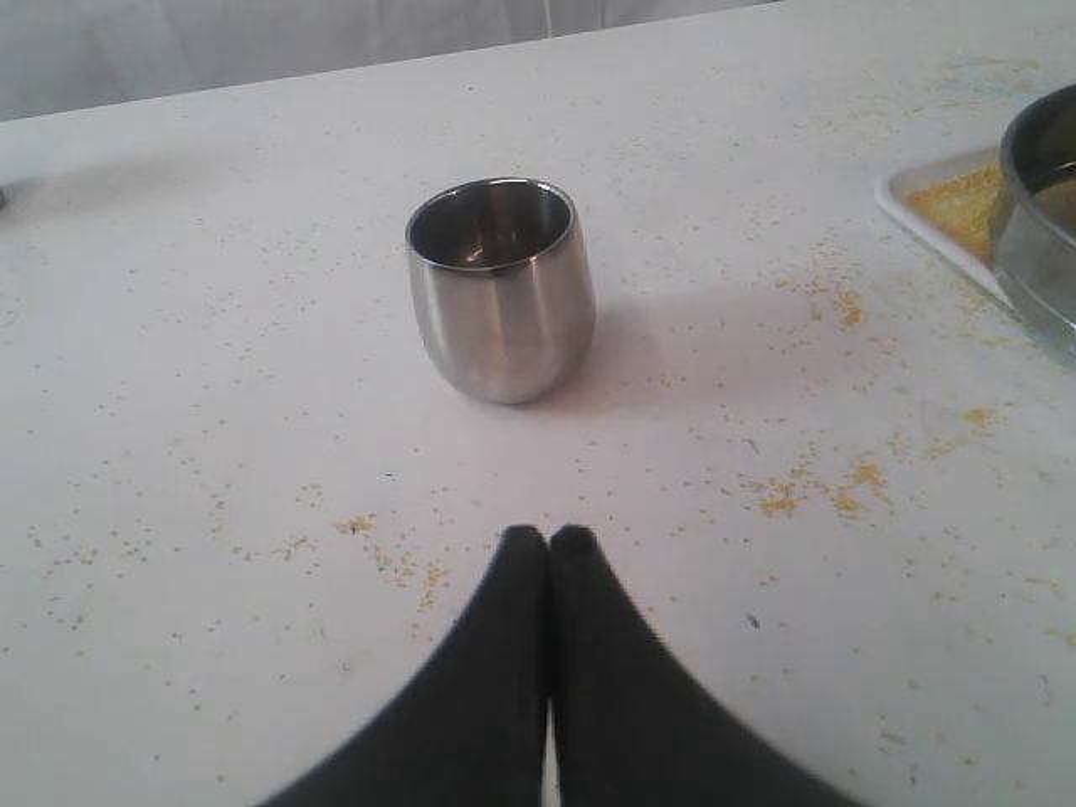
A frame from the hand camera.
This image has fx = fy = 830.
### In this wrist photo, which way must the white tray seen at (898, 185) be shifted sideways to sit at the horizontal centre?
Left

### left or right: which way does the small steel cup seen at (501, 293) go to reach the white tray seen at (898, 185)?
Right

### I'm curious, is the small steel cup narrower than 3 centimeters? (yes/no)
No

